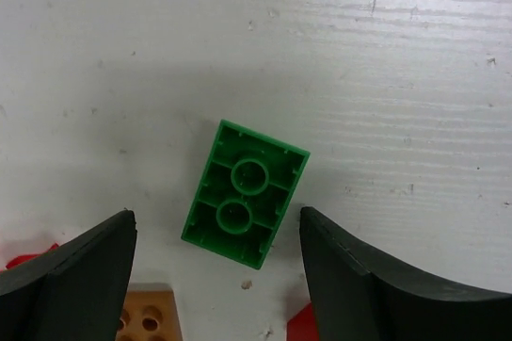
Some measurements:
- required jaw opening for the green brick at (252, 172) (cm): 3.1
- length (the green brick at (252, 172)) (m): 0.047
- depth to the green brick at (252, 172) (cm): 13.3
